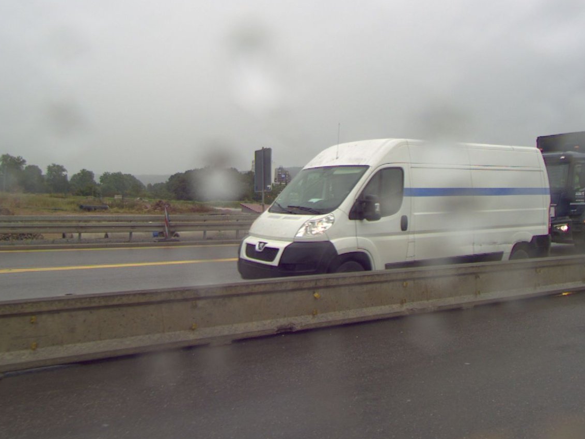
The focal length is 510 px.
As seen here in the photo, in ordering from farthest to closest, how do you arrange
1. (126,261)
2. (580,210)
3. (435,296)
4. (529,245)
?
(580,210), (126,261), (529,245), (435,296)

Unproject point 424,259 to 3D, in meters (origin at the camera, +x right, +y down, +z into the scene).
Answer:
(2.01, 0.57, 8.02)

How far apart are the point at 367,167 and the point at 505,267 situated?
2629 millimetres

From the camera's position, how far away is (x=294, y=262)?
25.5 ft

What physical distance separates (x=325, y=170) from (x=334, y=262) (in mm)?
2268

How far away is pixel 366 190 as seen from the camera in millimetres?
7640

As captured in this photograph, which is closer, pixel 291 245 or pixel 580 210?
pixel 291 245

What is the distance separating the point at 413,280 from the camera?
7010 mm

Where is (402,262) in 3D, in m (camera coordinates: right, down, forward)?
(1.64, 0.61, 7.81)

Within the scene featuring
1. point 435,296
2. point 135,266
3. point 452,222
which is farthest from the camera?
point 135,266

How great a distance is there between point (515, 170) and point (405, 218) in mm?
2941

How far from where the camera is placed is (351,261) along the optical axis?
740 centimetres

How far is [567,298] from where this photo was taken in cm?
891

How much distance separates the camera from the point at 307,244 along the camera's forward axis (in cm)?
751

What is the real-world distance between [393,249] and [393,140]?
1.77 meters

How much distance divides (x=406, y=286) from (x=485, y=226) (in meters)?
2.82

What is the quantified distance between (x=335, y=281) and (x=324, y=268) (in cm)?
115

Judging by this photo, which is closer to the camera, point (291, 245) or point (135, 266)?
point (291, 245)

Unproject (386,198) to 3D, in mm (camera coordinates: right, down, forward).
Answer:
(1390, -302, 7668)

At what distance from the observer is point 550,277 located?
891 cm

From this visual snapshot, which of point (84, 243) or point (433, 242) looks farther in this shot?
point (84, 243)

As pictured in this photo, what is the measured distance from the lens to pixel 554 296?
8.63 metres

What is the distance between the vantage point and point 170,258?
1200 cm
